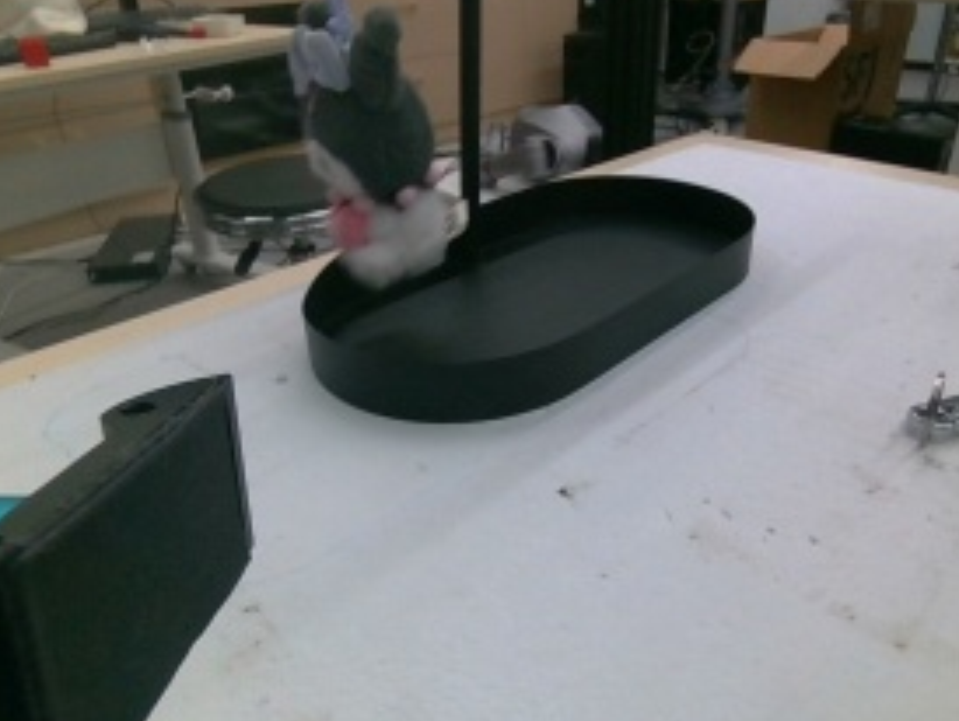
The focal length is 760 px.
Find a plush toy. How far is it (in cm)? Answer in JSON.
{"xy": [369, 131], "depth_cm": 33.6}
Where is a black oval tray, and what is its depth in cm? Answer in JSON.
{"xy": [589, 257], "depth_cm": 48.5}
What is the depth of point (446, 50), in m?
2.90
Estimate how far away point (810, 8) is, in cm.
346.7
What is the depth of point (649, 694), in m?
0.21
